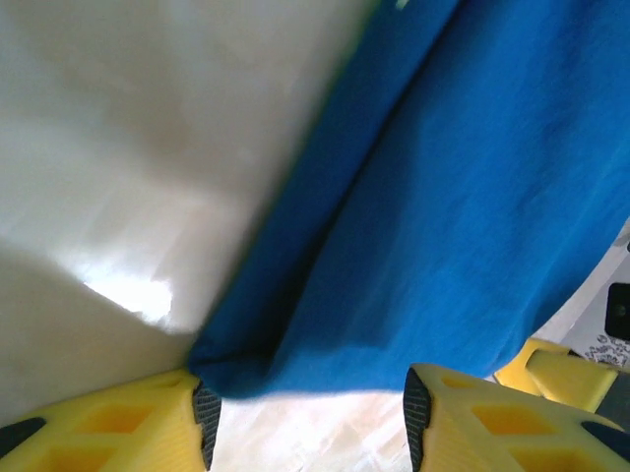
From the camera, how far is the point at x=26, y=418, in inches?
2.5
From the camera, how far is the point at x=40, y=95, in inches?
1.8
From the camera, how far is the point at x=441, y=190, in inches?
3.8
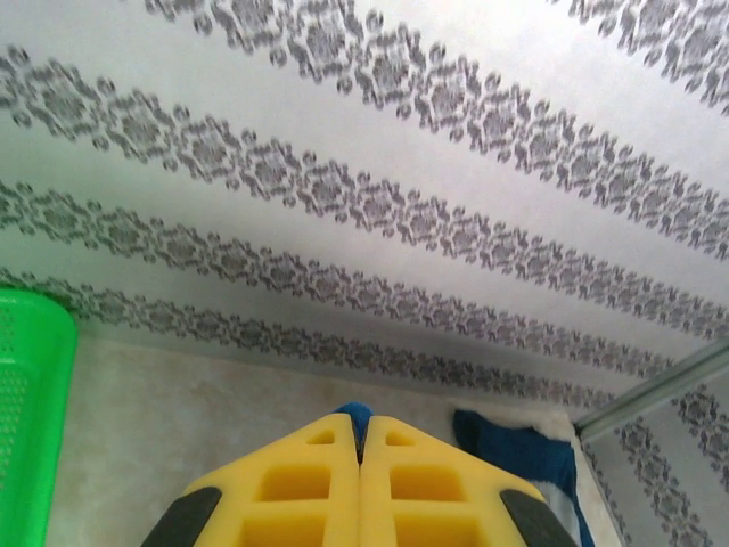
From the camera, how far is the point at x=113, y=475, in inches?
20.0
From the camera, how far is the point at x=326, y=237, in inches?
20.1
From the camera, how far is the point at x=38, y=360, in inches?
20.3
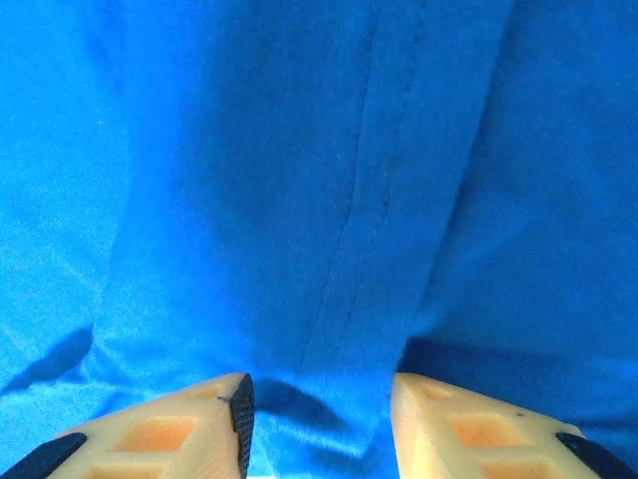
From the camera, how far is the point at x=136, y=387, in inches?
4.8
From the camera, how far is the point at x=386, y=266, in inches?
3.4
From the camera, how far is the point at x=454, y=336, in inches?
3.6
